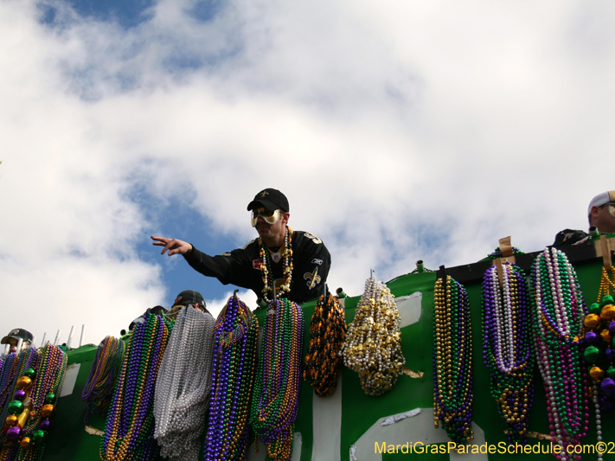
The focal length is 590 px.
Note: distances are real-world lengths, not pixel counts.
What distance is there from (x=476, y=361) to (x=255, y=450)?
146 cm

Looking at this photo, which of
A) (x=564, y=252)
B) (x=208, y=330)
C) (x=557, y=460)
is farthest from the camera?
(x=208, y=330)

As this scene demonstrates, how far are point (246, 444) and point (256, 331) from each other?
2.38 feet

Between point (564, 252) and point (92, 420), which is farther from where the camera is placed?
point (92, 420)

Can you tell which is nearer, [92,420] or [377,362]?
[377,362]

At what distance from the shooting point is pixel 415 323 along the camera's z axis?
3.56 metres

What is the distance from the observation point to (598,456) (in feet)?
8.75

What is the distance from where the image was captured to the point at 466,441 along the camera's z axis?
9.85 feet

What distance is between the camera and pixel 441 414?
3.03 meters

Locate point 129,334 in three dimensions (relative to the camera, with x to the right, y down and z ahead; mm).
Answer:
(-1447, 844, 4775)

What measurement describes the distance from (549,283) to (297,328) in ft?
5.15

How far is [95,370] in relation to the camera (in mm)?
4497

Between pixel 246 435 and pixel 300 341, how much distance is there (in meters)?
0.67

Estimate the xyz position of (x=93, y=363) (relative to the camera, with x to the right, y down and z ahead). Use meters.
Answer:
(-1.66, 1.04, 4.57)

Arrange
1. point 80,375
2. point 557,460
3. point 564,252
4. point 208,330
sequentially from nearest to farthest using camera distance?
point 557,460 → point 564,252 → point 208,330 → point 80,375

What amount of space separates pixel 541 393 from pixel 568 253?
0.81 m

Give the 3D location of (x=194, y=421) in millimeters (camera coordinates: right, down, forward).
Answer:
(-709, 1197, 3683)

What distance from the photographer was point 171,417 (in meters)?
3.59

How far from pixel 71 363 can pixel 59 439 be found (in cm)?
67

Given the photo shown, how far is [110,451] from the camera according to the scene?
377 cm

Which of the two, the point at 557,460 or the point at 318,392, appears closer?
the point at 557,460

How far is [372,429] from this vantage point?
332 centimetres

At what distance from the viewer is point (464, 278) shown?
3518 millimetres
